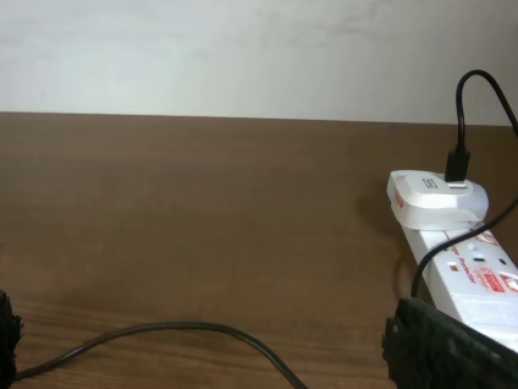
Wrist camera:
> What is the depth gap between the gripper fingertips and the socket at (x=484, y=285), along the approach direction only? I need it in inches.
6.0
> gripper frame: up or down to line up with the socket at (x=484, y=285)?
down
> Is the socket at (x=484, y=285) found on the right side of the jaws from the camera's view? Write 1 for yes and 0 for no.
1
